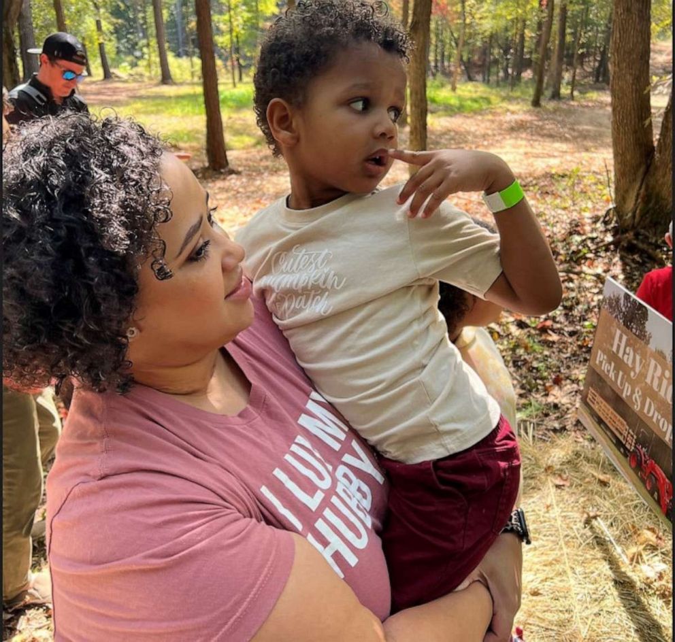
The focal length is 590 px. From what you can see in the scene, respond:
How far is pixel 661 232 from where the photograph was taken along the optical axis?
5.73m

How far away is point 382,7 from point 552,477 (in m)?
2.95

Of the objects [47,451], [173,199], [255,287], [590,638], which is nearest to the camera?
[173,199]

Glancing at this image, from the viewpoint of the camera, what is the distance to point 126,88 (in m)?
24.3

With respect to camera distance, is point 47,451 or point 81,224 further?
point 47,451

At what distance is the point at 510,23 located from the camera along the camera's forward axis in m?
30.6

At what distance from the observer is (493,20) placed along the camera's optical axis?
27.8 m

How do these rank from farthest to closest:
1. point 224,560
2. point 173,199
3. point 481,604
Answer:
1. point 481,604
2. point 173,199
3. point 224,560

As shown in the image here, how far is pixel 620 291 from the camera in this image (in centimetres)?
238

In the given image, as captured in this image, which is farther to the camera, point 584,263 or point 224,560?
point 584,263

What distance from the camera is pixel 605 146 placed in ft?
49.0

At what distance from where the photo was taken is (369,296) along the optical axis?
1414 mm

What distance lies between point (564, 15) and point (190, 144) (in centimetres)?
1526

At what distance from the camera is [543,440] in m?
4.00

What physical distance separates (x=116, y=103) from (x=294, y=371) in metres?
19.7

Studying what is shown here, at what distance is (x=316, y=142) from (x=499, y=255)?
55cm

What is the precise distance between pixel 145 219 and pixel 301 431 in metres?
0.57

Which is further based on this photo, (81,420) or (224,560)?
(81,420)

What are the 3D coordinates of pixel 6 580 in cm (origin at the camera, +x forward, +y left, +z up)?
(273, 154, -121)

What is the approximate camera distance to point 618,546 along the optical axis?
3080 mm

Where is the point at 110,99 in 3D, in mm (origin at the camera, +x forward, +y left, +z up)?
(20266, 7820, 7633)

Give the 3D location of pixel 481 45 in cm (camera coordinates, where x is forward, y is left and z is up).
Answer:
(4003, -980, 1878)

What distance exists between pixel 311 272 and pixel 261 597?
0.81m
